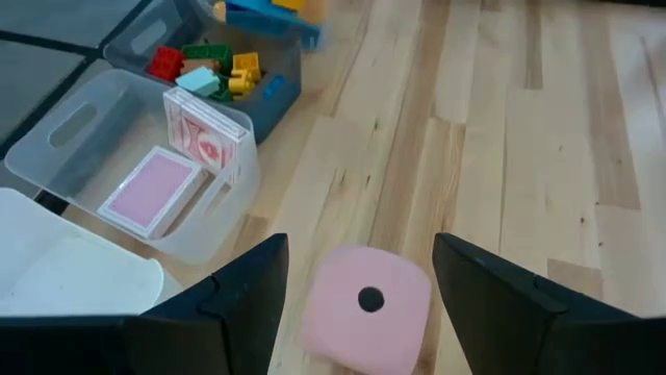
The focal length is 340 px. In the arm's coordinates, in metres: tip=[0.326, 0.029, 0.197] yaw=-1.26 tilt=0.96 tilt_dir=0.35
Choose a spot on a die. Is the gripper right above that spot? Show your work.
Die: at (363, 311)
Spot straight below the gripper: (364, 333)
Gap right in the picture ~ 0.000 m
Gap up in the picture ~ 0.013 m
Picture right, in the arm's axes = (cos(yaw), sin(yaw)) = (cos(-1.26), sin(-1.26)) = (0.306, -0.952)
Picture up, in the arm's axes = (-sin(yaw), cos(yaw)) = (0.952, 0.306)
Move = gap right * picture right + gap up * picture up = 0.000 * (0.306, -0.952) + 0.013 * (0.952, 0.306) = (0.012, 0.004) m
New position = tip + move = (0.326, 0.029) + (0.012, 0.004) = (0.338, 0.033) m
Distance to move = sqrt(0.012**2 + 0.004**2) = 0.013 m
Lined up (within 0.02 m)? 0.013 < 0.02, so yes
